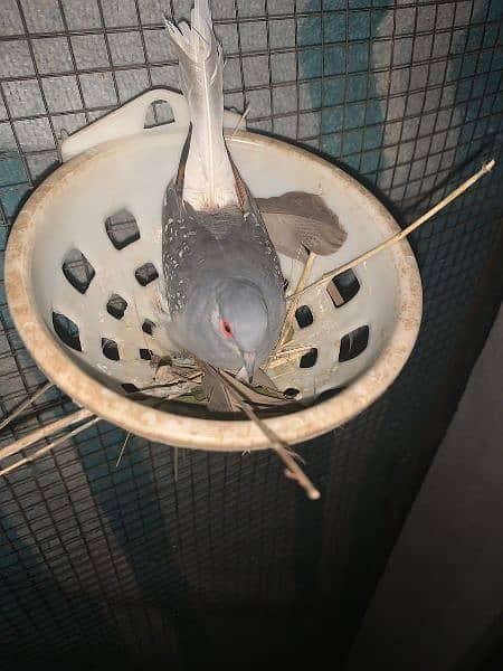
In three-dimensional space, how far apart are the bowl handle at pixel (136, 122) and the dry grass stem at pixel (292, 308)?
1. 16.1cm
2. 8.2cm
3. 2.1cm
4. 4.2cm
2.
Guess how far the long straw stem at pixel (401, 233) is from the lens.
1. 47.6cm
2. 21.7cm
2.
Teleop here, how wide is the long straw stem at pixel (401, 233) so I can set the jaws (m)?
0.002m
